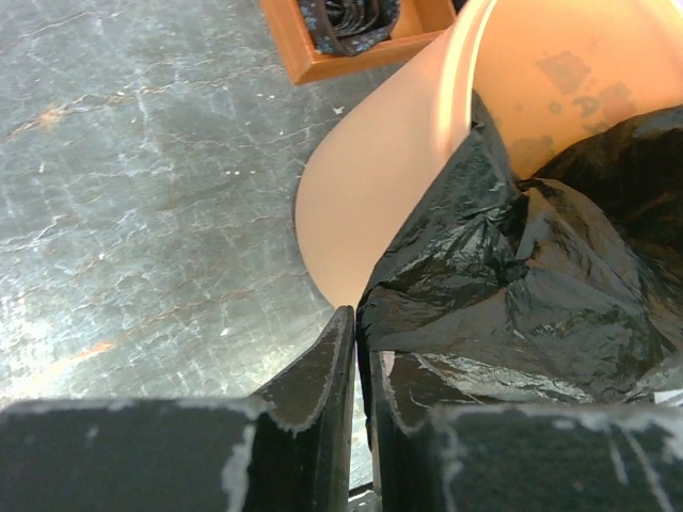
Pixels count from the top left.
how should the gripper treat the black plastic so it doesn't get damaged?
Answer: Pinch a gathered fold gently and pull slowly, since thin plastic tears easily.
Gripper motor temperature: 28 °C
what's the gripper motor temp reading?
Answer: It's reading 28 °C.
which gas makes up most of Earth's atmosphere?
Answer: Nitrogen
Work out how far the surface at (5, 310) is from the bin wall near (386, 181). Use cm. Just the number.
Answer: 26.7
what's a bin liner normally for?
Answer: It holds the rubbish so the bin stays clean and is easy to empty.
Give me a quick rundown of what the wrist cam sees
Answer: A peach-orange round container with a crinkled black plastic bag in it fills the right side, over a grey-green veined stone-look floor. Part of an orange-brown tray holding something dark and patterned shows at the top. The dark gripper fingers are at the bottom, right by the bag.
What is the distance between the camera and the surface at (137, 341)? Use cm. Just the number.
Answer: 34.8
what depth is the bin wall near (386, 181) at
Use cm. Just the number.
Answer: 24.5
